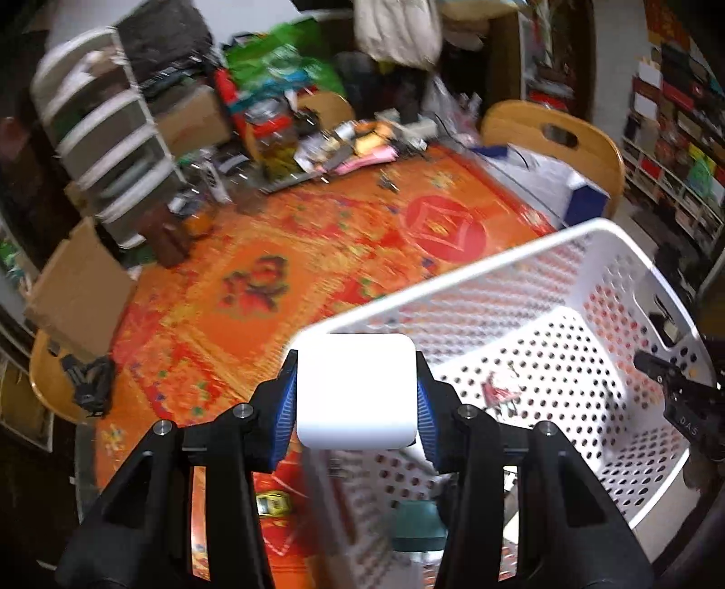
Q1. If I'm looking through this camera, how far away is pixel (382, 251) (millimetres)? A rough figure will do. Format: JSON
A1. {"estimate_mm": 396}

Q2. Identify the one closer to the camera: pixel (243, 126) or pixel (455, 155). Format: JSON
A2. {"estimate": "pixel (455, 155)"}

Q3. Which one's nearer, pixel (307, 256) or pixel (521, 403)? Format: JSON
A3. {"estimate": "pixel (521, 403)"}

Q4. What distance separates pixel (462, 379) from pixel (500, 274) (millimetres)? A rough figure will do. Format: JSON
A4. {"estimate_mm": 113}

